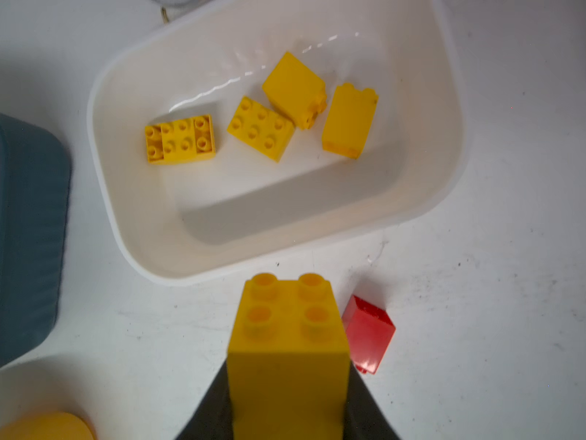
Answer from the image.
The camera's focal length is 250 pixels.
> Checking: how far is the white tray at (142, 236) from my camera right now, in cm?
Around 19.0 centimetres.
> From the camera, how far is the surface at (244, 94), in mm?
I'd say 219 millimetres.
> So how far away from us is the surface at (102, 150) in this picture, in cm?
It's about 17.7 centimetres away.
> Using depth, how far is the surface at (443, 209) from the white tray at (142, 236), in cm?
I'd say 24.3 centimetres.
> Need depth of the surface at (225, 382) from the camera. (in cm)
The surface at (225, 382) sits about 7.2 centimetres away.
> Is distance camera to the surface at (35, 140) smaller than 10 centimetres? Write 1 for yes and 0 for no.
0
